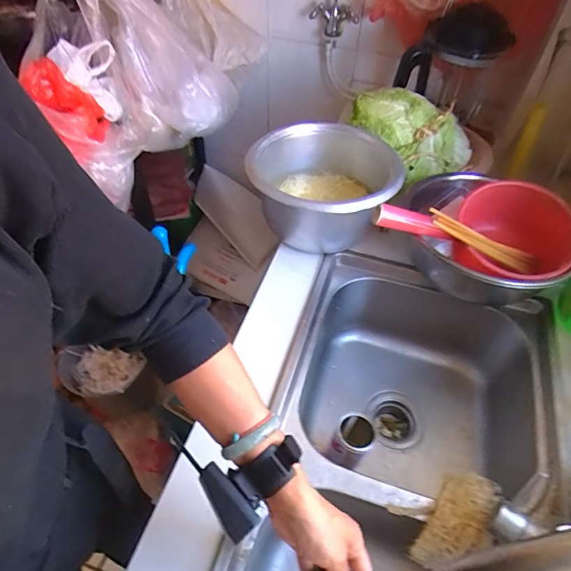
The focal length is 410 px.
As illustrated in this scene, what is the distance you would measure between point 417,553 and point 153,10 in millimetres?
1060

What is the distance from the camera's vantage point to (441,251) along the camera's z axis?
2.140 feet

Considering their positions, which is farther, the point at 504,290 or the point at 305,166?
the point at 305,166

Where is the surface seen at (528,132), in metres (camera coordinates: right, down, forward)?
(0.493, -0.309, 0.835)

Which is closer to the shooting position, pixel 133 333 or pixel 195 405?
pixel 133 333

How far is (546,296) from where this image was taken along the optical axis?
709 millimetres

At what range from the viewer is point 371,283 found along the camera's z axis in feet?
2.54

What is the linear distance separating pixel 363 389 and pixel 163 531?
1.430 feet

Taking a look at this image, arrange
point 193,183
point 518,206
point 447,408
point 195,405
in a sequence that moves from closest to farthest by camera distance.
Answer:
point 195,405
point 518,206
point 447,408
point 193,183

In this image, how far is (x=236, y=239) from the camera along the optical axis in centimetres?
146.3

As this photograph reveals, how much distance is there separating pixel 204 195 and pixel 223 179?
0.289 feet

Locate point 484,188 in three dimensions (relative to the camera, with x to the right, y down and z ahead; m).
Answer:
(0.334, -0.163, 0.693)

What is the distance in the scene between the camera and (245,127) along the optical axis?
1.32m

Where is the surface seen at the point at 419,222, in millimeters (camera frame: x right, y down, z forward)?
(207, -98, 638)

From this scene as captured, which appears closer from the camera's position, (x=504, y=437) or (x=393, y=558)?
(x=393, y=558)

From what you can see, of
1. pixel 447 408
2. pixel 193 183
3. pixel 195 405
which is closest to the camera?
pixel 195 405

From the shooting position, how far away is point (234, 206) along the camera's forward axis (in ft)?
4.72

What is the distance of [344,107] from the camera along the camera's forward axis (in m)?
1.19

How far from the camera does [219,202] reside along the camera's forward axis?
1.45 meters

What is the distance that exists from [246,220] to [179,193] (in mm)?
238

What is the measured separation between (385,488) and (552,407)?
30.2 cm

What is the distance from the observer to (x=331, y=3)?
40.12 inches

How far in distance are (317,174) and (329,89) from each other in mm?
459
